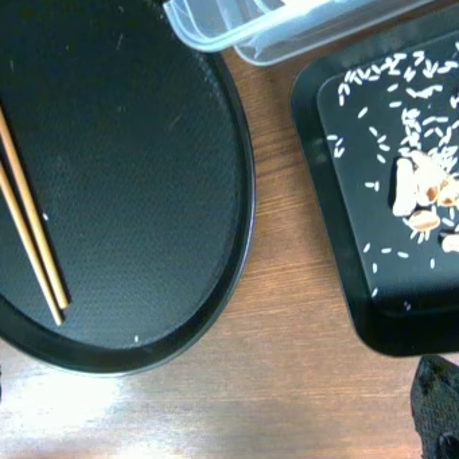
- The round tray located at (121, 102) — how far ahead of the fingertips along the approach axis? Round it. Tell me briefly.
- Approximately 28 cm.
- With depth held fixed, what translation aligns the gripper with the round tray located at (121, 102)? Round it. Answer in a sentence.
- Shift it 7 cm to the left and 1 cm up.
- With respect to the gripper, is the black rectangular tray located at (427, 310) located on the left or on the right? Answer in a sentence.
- I'd say right.
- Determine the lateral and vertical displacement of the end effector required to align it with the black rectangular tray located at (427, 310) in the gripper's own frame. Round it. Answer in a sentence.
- In the gripper frame, pointing the fingers straight at the black rectangular tray located at (427, 310) calls for a shift of 15 cm to the right and 11 cm down.
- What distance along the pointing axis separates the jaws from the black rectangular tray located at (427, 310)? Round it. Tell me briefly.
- Roughly 17 cm.
